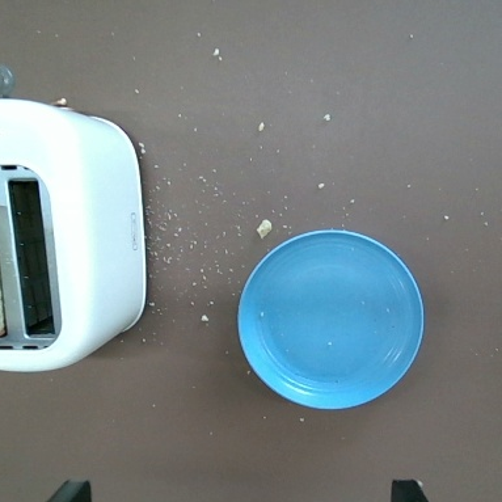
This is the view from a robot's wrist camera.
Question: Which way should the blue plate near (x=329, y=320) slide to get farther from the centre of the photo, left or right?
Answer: Right.

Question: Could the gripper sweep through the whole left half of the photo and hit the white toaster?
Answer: Yes.

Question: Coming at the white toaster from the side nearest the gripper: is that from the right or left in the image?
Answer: Right.

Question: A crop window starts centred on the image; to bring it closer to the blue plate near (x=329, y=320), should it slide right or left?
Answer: Right.

